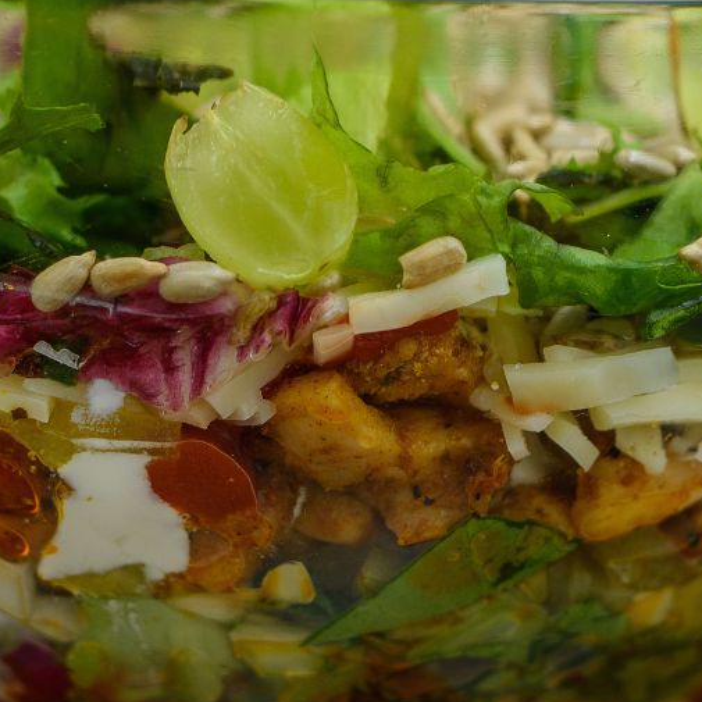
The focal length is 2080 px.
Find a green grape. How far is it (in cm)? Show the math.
Location: (262, 189)
Edge pixels: (202, 116), (327, 268)
Apparent size = sqrt((327 - 202)^2 + (268 - 116)^2) = 197 px
True size ≈ 2.3 cm
Distance from the camera = focal length * true size / apparent size = 2080 * 2.3 / 197 = 24.3 cm
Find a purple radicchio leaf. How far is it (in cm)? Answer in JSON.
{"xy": [134, 337], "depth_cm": 24.1}
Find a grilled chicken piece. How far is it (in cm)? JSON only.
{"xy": [669, 487], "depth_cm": 25.7}
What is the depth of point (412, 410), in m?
0.250
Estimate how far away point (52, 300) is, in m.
0.240
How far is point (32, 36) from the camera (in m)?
0.243
